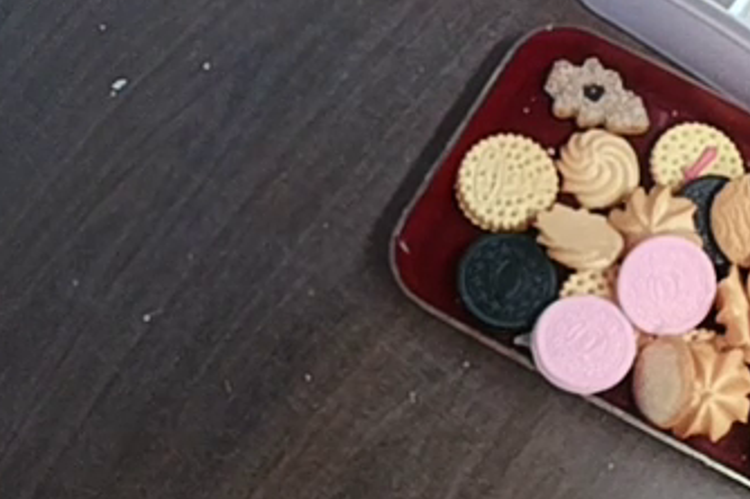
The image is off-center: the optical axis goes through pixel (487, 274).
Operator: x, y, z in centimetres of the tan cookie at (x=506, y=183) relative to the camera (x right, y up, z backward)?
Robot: (0.9, 4.4, -35.4)
